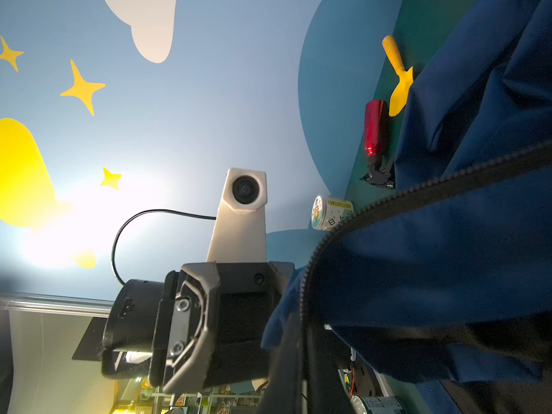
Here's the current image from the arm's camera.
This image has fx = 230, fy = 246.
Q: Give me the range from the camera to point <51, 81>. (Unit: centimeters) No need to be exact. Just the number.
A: 57
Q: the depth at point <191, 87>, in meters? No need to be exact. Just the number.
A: 0.59
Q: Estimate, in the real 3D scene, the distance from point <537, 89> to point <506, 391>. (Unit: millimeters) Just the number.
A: 236
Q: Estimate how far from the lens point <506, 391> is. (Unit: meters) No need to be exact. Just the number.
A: 0.18
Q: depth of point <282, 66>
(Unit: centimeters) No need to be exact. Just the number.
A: 59
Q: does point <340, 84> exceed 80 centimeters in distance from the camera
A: No
